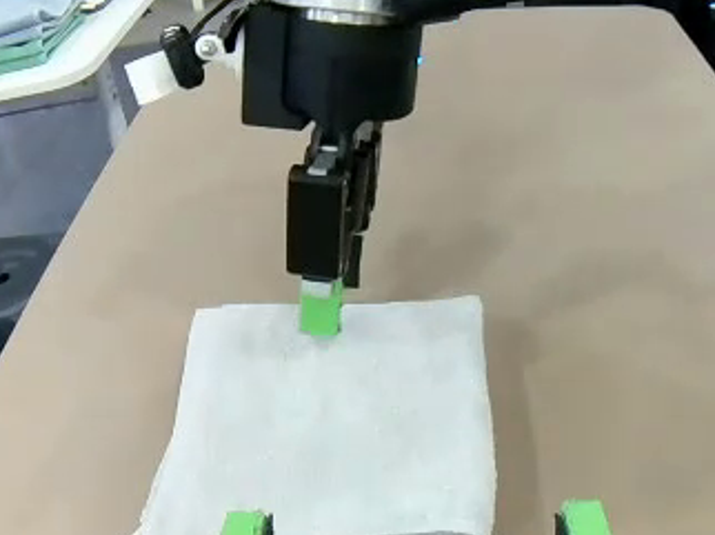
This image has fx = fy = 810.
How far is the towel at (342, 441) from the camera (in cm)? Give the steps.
True size ≈ 18.2 cm
Endpoints: (167, 448), (491, 436)
Apparent size = √((491 − 167)² + (448 − 436)²) = 324 px
Distance = focal length × true size / apparent size = 810 × 18.2 / 324 = 45.5 cm
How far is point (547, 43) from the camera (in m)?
0.83
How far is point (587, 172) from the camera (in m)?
0.63
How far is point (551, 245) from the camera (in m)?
0.56
